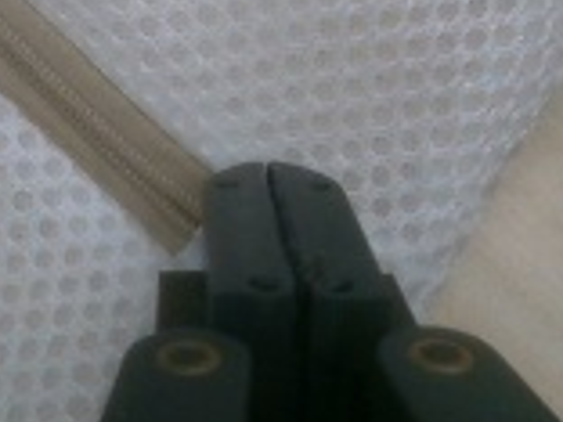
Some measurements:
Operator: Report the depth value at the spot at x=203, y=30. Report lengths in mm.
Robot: 100 mm
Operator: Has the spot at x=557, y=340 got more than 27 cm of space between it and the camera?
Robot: no
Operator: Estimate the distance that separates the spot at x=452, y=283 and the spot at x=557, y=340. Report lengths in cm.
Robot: 2.0 cm
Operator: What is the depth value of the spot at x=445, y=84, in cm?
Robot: 10.2 cm
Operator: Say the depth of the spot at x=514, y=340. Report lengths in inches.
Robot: 4.6 in
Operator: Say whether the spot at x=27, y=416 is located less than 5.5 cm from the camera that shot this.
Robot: no
